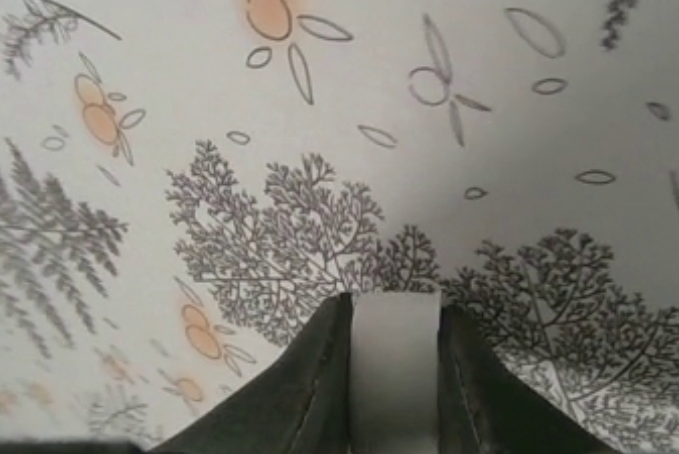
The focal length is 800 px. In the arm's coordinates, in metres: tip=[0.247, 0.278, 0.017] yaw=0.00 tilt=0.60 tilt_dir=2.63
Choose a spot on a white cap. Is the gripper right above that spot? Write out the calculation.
White cap: pixel (397, 382)
Spot straight below the gripper: (409, 301)
Offset right in the picture ≈ 0.011 m
Offset up in the picture ≈ 0.005 m (as if seen from straight overhead; perspective puts the point's pixel below the landing spot)
Picture right, in the arm's axes = (cos(yaw), sin(yaw)) = (cos(0.00), sin(0.00)) = (1.000, 0.000)
Picture up, in the arm's axes = (-sin(yaw), cos(yaw)) = (0.000, 1.000)
Move = offset right × picture right + offset up × picture up = 0.011 × (1.000, 0.000) + 0.005 × (0.000, 1.000) = (0.011, 0.005) m
Goal = tip + move = (0.247, 0.278) + (0.011, 0.005) = (0.258, 0.283) m
Distance to move = √(0.011² + 0.005²) = 0.012 m
Lined up (within 0.02 m)? 0.012 < 0.02, so yes
